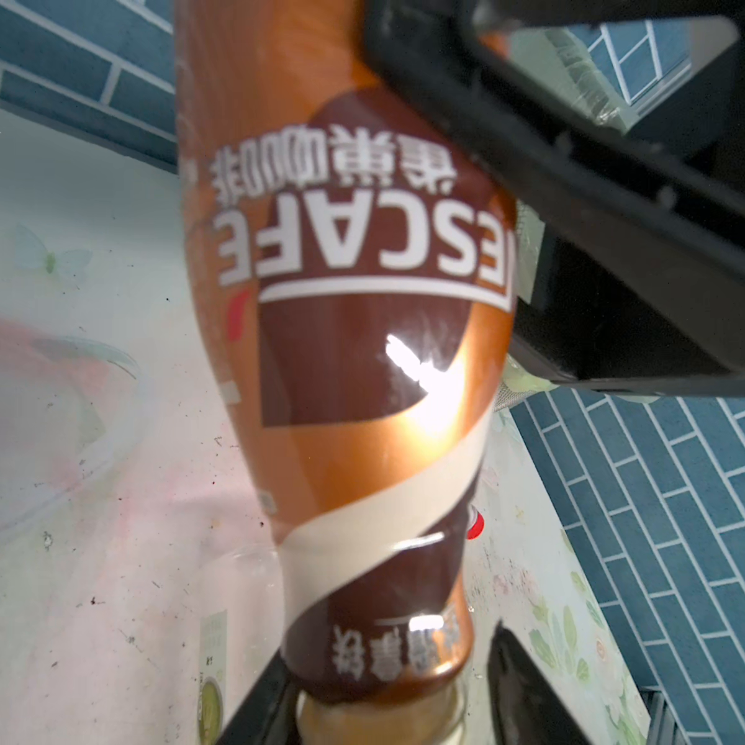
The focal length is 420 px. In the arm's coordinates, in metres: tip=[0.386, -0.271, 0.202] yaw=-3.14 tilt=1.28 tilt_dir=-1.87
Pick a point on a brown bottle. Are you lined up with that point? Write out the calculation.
Brown bottle: at (352, 241)
Spot straight below the gripper: (112, 720)
Gap right in the image ≈ -0.057 m, after correcting for the viewing angle (in raw pixels, the point is right of the landing spot)
Gap up in the image ≈ 0.028 m
Image right, in the arm's axes = (cos(yaw), sin(yaw)) = (cos(-3.14), sin(-3.14)) = (-1.000, -0.002)
Image up, in the arm's axes = (-sin(yaw), cos(yaw)) = (0.002, -1.000)
Move = gap right × image right + gap up × image up = -0.057 × (-1.000, -0.002) + 0.028 × (0.002, -1.000) = (0.057, -0.028) m
Goal = tip + move = (0.386, -0.271) + (0.057, -0.028) = (0.443, -0.299) m
Length of the move = √(0.057² + (-0.028)²) = 0.064 m
Lined up (within 0.02 m)? 0.064 ≥ 0.02, so no
